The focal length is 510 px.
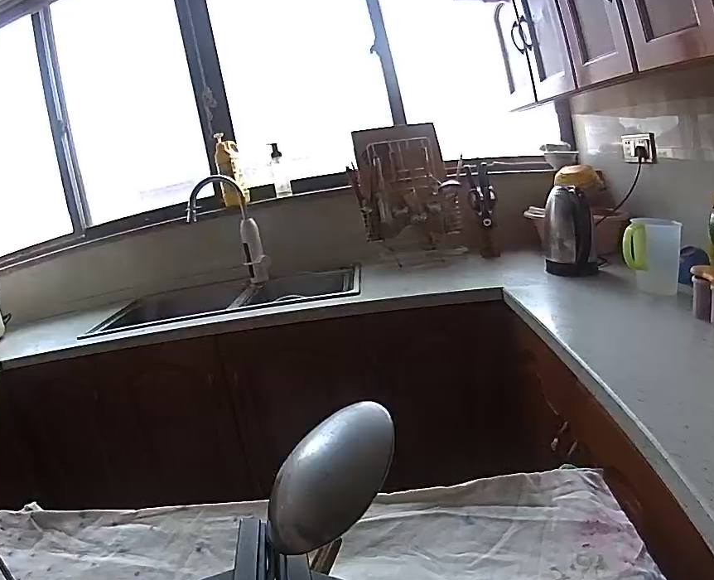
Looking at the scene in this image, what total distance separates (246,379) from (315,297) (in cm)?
27.0

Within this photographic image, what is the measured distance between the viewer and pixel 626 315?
90.7 cm

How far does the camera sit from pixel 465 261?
150.0 cm

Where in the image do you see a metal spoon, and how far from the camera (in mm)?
(330, 474), 97 mm

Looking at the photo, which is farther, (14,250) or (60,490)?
(14,250)

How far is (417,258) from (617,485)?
106.0 cm

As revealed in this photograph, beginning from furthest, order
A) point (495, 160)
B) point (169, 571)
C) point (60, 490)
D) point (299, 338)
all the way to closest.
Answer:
1. point (495, 160)
2. point (60, 490)
3. point (299, 338)
4. point (169, 571)

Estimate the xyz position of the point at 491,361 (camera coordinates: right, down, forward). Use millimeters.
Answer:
(331, 162, 1211)

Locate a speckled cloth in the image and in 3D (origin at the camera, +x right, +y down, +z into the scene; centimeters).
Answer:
(501,577), at (14.2, 24.8, 39.6)

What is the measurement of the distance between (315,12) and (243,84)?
0.40 metres

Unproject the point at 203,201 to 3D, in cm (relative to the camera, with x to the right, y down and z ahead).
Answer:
(-52.7, -32.5, 173.7)

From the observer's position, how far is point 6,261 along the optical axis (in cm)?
183.2

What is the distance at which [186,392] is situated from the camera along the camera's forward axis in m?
1.25

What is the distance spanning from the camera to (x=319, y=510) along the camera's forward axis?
0.307 feet

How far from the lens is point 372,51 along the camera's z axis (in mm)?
1784

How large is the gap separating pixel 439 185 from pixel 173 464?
1.13m

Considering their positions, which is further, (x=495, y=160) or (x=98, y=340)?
(x=495, y=160)

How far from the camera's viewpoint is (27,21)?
1692 mm

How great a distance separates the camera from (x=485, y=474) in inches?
50.41
